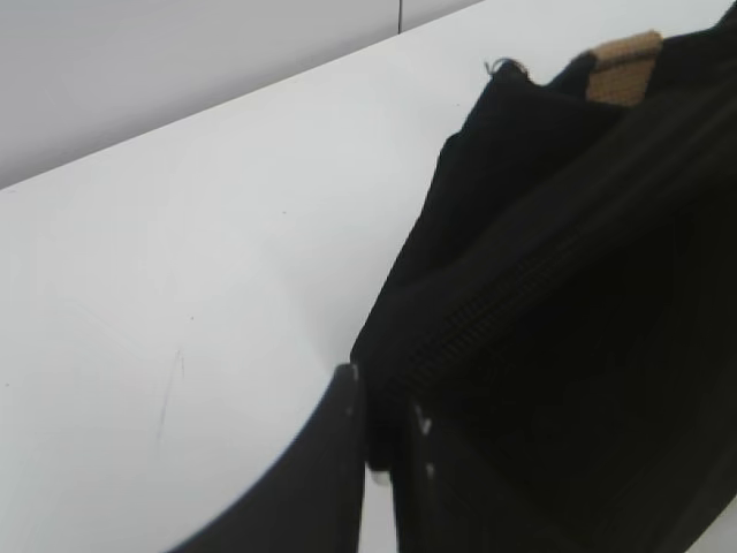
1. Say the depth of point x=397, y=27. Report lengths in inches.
23.3 in
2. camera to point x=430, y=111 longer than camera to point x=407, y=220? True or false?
true
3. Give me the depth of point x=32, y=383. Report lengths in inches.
12.3 in
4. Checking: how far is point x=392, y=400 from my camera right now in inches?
3.9 in
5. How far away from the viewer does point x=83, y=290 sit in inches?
13.9 in
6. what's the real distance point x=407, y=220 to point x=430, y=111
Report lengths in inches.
5.4 in
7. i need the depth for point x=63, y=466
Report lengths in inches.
11.1 in
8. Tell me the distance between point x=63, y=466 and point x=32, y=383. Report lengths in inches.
2.2 in
